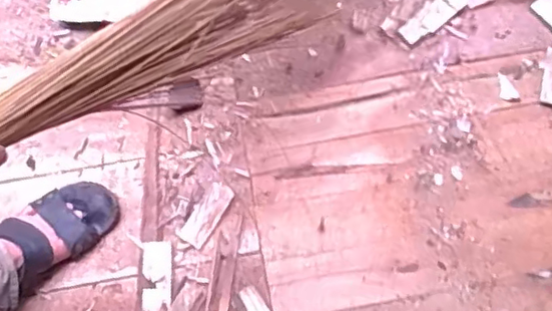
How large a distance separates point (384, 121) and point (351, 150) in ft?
0.25

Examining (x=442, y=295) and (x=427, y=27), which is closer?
(x=442, y=295)

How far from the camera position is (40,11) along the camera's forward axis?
3.414 ft

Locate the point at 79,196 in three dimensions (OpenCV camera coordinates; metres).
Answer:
(-0.302, 0.062, 0.959)

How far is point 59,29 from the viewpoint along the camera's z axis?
3.390 feet

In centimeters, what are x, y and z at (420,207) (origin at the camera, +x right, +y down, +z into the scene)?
(22.8, 8.1, 96.0)

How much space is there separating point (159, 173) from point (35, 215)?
7.50 inches

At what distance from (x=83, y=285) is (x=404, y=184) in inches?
20.23

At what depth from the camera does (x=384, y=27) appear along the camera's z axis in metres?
1.04

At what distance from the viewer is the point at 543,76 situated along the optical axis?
3.354ft

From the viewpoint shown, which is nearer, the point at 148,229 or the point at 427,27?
the point at 148,229

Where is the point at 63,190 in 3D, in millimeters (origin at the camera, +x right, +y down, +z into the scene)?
(-328, 53, 963)

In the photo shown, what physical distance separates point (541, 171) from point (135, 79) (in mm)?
692

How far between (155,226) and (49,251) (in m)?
0.15

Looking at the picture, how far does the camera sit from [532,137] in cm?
99.8

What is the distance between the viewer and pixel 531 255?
0.94 meters

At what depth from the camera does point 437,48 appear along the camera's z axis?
103.7 cm

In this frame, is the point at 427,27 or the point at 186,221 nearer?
the point at 186,221

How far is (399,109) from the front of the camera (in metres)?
1.01

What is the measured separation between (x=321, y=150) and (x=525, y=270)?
367 millimetres

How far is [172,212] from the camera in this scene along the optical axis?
954 millimetres
